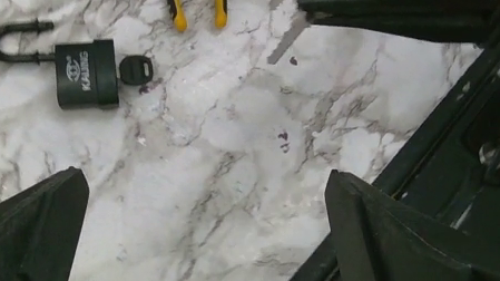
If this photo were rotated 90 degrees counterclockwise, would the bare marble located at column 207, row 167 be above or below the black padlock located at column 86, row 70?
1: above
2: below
1
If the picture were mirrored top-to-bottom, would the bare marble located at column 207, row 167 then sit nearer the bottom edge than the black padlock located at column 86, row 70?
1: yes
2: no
2
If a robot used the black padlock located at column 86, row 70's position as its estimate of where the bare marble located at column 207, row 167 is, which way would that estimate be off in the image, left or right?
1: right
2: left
2
